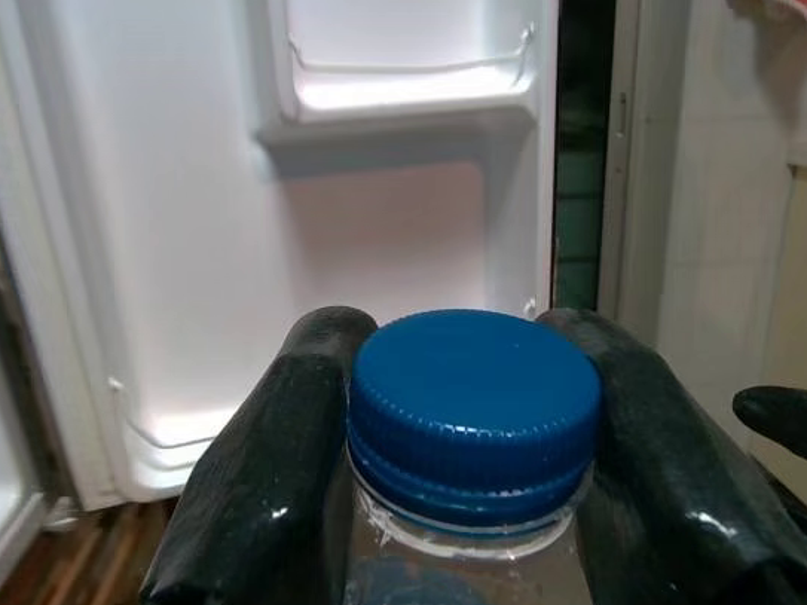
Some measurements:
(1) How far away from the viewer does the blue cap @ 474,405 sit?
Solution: Roughly 6.3 cm.
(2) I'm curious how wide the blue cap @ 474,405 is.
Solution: Looks like 2.7 cm.
